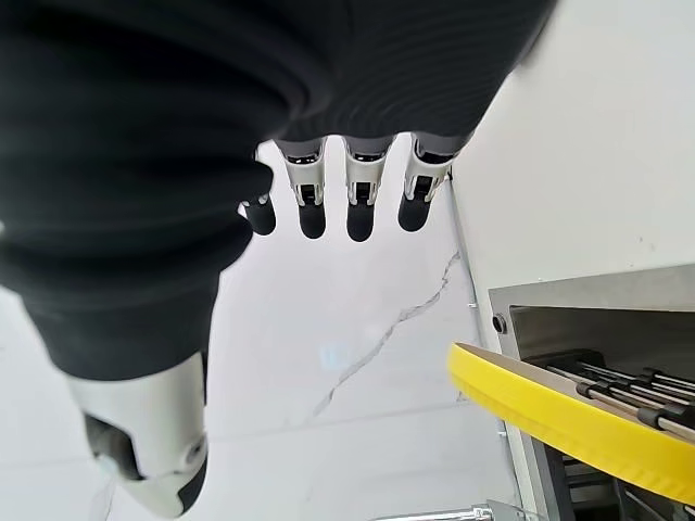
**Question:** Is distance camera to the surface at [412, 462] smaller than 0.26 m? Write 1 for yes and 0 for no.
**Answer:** 0

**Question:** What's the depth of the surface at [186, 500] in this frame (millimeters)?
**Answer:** Close to 87 mm.

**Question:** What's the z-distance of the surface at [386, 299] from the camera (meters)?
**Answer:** Roughly 0.598 m from the viewpoint.

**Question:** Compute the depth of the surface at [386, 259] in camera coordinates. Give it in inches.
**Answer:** It's about 23.7 in away.

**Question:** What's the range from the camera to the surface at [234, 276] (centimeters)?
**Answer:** 64.8 cm.

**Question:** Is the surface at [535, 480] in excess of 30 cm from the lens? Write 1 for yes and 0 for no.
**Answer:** 1

